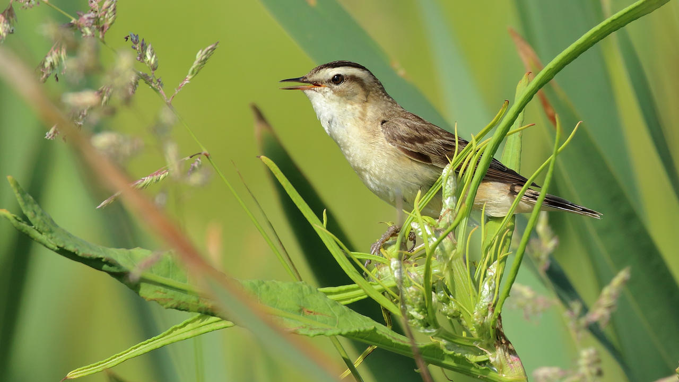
Sanity check: how long is the bird at x=405, y=145 really (centimetres)? Just the number. Answer: 12.2
